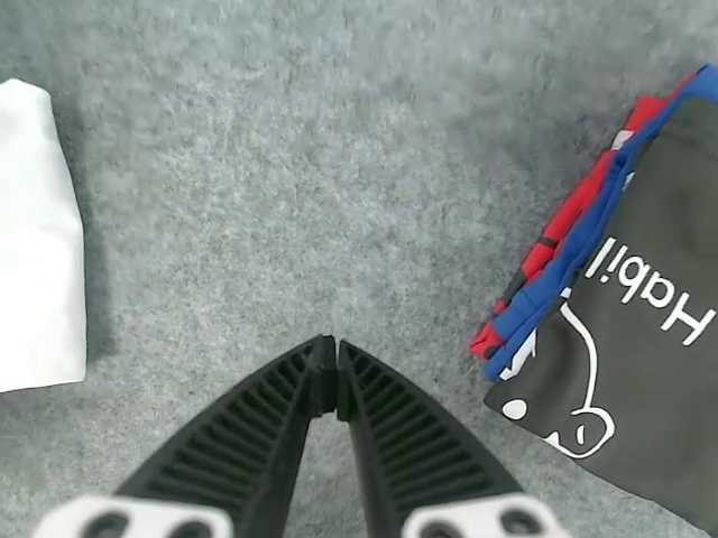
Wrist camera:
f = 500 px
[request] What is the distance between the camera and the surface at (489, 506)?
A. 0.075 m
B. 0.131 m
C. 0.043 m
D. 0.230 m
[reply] A
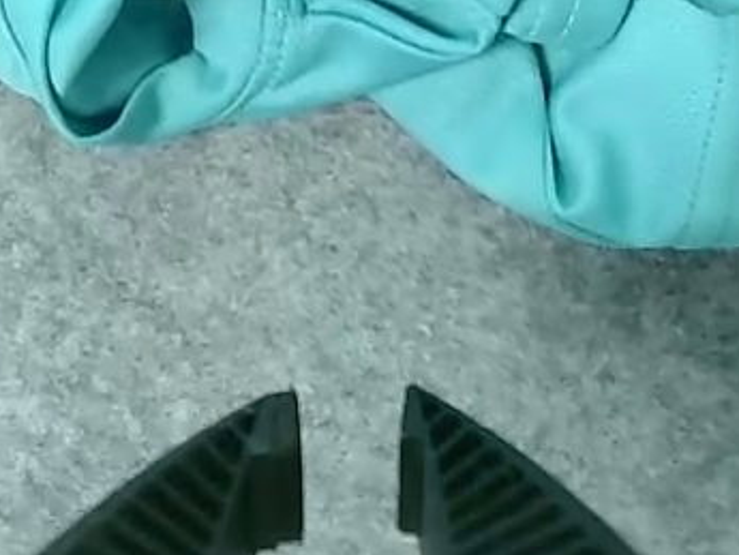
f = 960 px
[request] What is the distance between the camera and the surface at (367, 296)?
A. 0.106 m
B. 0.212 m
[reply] B
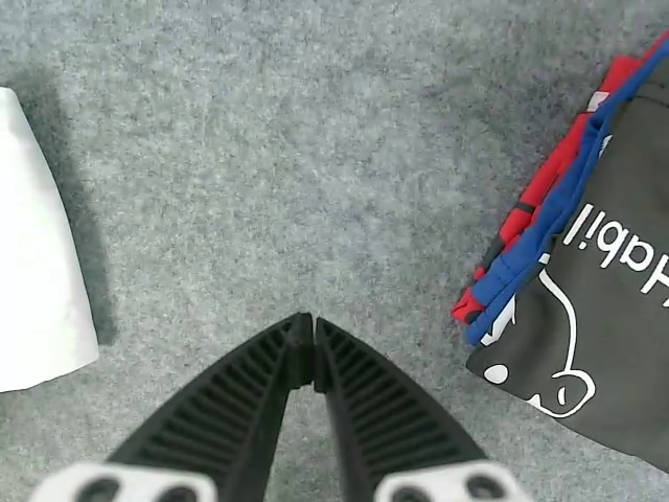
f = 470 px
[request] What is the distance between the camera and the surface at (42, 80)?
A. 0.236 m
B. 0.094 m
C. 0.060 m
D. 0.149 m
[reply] A
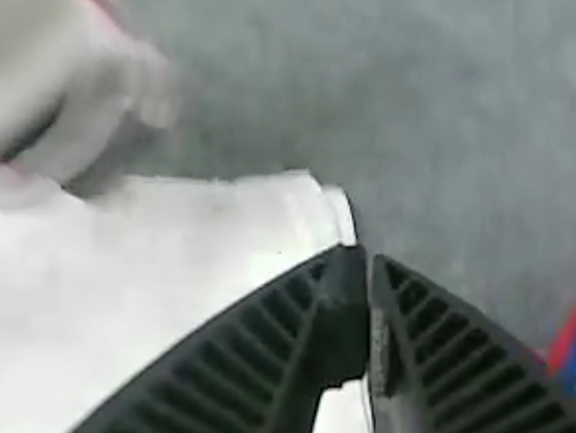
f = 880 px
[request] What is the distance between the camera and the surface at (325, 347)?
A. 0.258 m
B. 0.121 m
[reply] B
